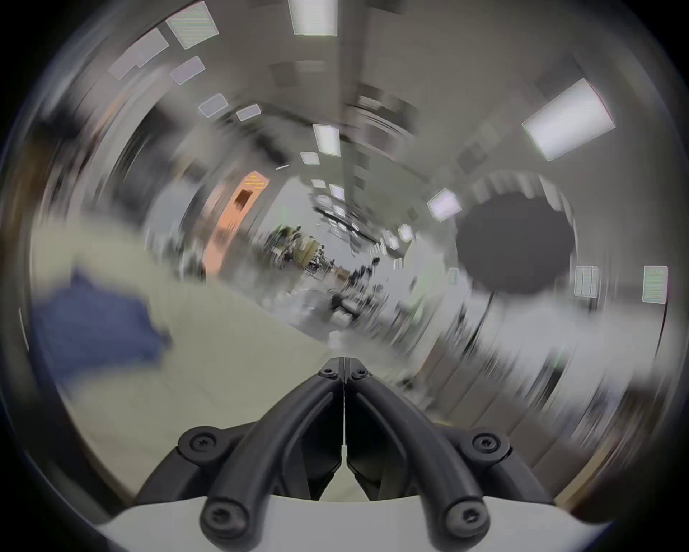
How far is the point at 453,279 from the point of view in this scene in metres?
3.100

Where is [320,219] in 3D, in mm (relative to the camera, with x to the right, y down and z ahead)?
(-746, -1717, 6003)

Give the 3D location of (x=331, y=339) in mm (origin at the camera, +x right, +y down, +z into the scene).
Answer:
(-186, 864, 2726)

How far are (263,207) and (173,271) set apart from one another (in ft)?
19.160

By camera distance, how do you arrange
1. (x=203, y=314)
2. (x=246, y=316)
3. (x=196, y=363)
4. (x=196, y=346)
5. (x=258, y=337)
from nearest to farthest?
(x=196, y=363)
(x=196, y=346)
(x=203, y=314)
(x=258, y=337)
(x=246, y=316)

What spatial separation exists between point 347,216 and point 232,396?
5962 mm

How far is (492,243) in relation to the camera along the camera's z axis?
101.1 centimetres

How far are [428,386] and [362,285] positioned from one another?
13.048 ft

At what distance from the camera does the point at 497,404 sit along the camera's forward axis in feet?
1.642

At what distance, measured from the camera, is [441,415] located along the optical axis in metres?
0.732

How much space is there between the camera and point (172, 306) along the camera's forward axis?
63.7 cm

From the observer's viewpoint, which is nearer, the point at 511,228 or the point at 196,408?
the point at 196,408

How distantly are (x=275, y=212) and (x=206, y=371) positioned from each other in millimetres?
6221

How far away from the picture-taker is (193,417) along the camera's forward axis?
30.8 centimetres

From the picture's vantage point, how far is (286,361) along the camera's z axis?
788 millimetres

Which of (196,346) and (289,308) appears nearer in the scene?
(196,346)

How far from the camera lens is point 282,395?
0.570 metres

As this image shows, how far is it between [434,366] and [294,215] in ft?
19.362

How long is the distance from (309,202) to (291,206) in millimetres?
575

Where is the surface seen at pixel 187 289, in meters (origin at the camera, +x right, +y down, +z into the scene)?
(-0.810, 0.065, 0.852)

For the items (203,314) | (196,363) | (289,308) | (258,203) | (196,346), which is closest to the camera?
(196,363)

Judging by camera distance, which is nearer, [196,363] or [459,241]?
[196,363]

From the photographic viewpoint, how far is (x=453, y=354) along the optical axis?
35.75 inches
